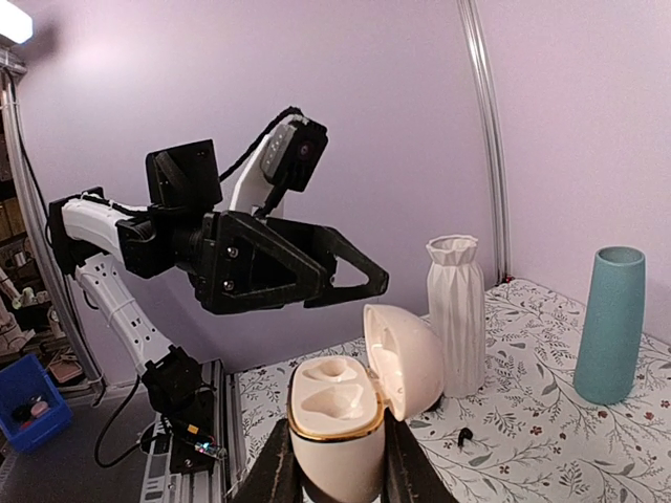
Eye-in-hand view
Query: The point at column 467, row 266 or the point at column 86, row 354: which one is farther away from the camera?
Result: The point at column 86, row 354.
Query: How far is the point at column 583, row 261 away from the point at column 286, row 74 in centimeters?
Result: Approximately 70.6 cm.
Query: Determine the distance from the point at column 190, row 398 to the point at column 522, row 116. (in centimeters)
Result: Approximately 84.7 cm.
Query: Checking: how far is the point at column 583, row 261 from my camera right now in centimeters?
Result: Approximately 61.7 cm.
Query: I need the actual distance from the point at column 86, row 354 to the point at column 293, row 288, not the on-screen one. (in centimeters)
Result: Approximately 71.0 cm.
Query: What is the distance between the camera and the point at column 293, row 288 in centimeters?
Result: Approximately 19.5 cm.
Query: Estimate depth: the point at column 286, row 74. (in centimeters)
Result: Approximately 63.6 cm.
